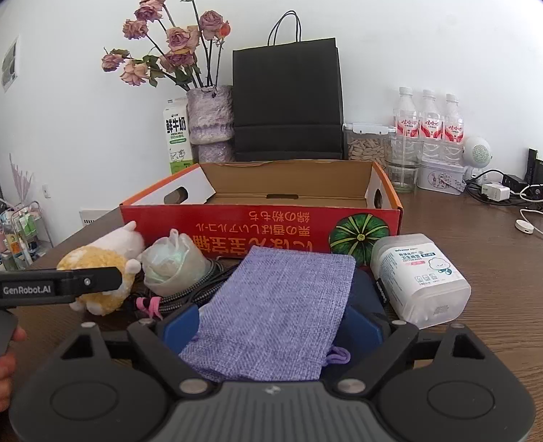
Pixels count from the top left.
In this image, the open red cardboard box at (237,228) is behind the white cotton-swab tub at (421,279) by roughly 3.9 inches.
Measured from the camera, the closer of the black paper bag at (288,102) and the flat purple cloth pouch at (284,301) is the flat purple cloth pouch.
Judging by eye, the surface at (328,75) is 19.8 inches from the camera.
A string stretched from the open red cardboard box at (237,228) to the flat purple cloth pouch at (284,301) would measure 4.6 inches.
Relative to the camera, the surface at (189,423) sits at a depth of 1.5 inches.
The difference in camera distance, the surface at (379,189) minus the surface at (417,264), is 6.1 inches.
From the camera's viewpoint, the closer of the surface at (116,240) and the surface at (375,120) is the surface at (116,240).
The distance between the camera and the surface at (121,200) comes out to 38.8 inches.
